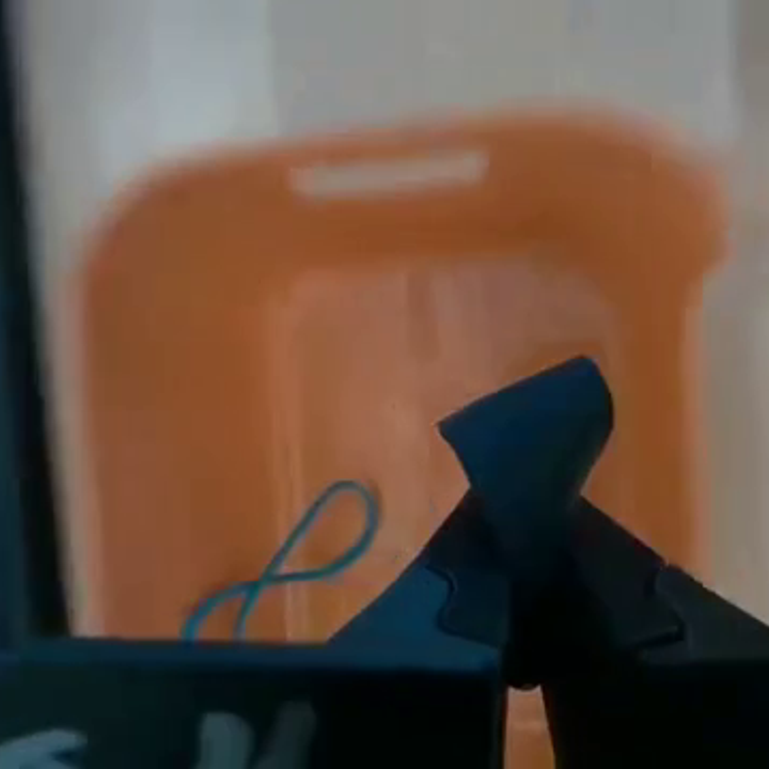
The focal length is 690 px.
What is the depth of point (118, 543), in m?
0.164
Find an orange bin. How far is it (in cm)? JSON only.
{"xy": [174, 321], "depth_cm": 18.1}
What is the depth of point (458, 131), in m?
0.138
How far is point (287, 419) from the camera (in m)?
0.221
